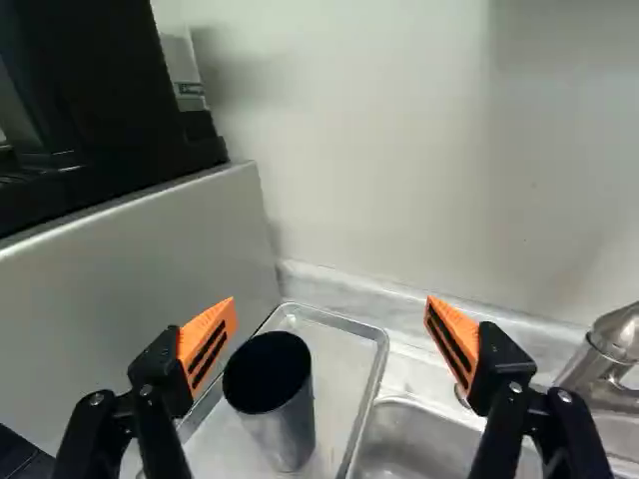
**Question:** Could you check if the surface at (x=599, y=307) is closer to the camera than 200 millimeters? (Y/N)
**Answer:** N

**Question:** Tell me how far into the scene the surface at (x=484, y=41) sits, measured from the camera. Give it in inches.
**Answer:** About 9.9 inches.

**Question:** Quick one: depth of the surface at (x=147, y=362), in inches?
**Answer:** I'd say 4.1 inches.

